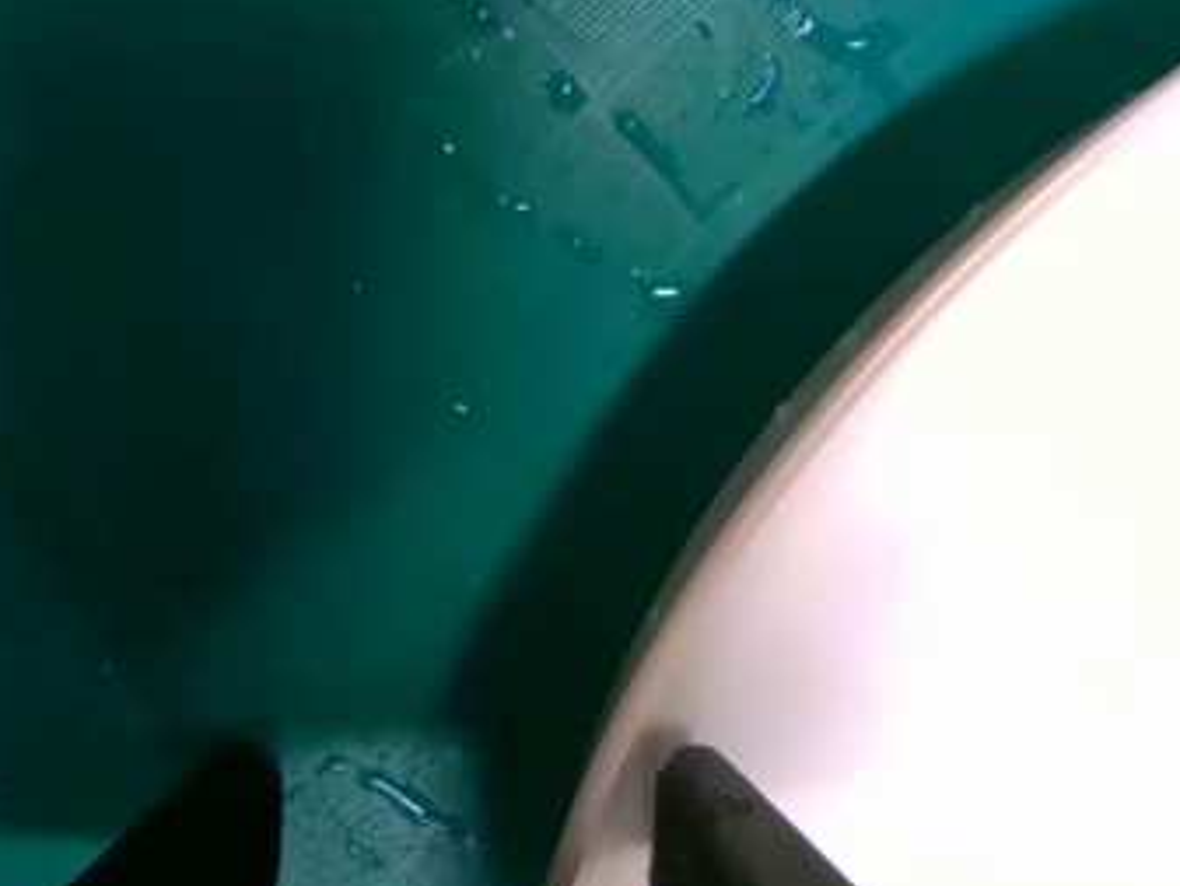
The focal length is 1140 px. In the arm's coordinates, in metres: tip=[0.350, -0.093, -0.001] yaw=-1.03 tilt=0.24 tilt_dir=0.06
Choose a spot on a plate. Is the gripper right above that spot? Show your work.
Plate: at (1164, 534)
Where the gripper would land: (451, 771)
Offset right in the image ≈ 0.061 m
Offset up in the image ≈ 0.022 m
Image right, in the arm's axes = (cos(yaw), sin(yaw)) = (cos(-1.03), sin(-1.03)) = (0.515, -0.857)
Image up, in the arm's axes = (-sin(yaw), cos(yaw)) = (0.857, 0.515)
Move = offset right * image right + offset up * image up = 0.061 * (0.515, -0.857) + 0.022 * (0.857, 0.515) = (0.050, -0.041) m
Target = tip + move = (0.350, -0.093) + (0.050, -0.041) = (0.400, -0.134) m
Distance to move = sqrt(0.050^2 + (-0.041)^2) = 0.065 m
Lined up (within 0.02 m)? 0.065 >= 0.02, so no
